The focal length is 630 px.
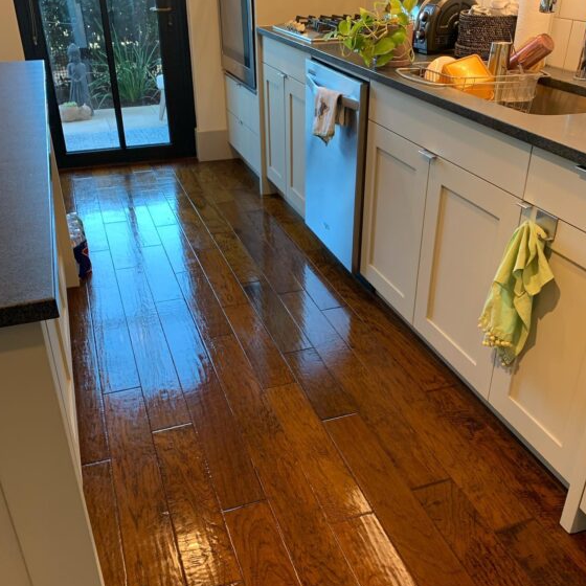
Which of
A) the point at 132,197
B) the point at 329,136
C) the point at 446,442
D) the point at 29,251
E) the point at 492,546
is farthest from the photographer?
the point at 132,197

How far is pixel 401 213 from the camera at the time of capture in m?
2.25

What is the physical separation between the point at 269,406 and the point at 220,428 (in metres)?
0.18

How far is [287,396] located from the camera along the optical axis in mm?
2087

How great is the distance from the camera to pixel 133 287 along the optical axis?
277 cm

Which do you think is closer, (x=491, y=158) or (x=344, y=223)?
(x=491, y=158)

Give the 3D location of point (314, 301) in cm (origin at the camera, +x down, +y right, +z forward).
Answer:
(4, 9, 265)

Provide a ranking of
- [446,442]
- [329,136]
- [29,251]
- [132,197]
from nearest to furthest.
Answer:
[29,251]
[446,442]
[329,136]
[132,197]

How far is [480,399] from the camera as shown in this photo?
6.72 ft

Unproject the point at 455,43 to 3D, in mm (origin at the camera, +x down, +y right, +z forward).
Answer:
(-988, 644, 2500)

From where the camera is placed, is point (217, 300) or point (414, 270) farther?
point (217, 300)

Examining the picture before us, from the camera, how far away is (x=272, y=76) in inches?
133

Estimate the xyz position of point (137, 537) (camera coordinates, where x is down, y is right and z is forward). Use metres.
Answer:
(0.62, -0.39, 1.59)

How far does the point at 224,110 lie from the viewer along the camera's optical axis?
4.37m

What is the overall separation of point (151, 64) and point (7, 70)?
73.2 inches

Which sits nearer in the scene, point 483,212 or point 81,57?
point 483,212

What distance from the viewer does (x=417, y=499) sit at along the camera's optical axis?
5.57 ft

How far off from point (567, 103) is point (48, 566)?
1988 millimetres

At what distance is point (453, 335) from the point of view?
2038 millimetres

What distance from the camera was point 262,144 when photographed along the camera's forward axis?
12.2ft

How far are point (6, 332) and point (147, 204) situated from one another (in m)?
2.89

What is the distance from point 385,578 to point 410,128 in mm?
1369

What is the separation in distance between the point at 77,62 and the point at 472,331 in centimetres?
332
